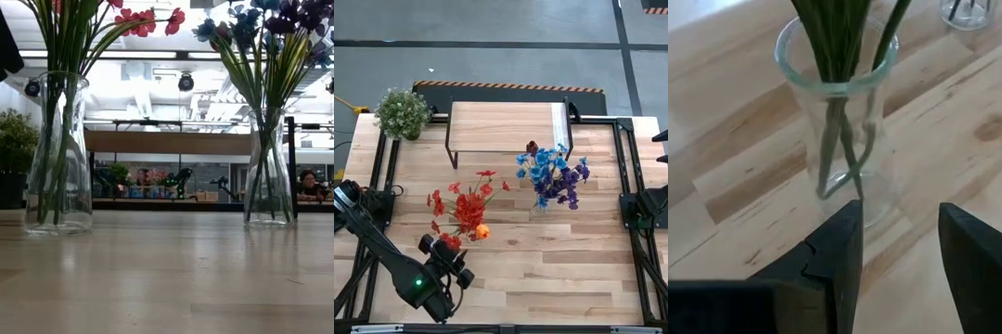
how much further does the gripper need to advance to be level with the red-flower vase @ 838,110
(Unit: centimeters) 3.7
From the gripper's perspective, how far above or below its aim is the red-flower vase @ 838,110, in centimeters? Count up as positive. +3.0
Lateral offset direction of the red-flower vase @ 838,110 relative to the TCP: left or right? left
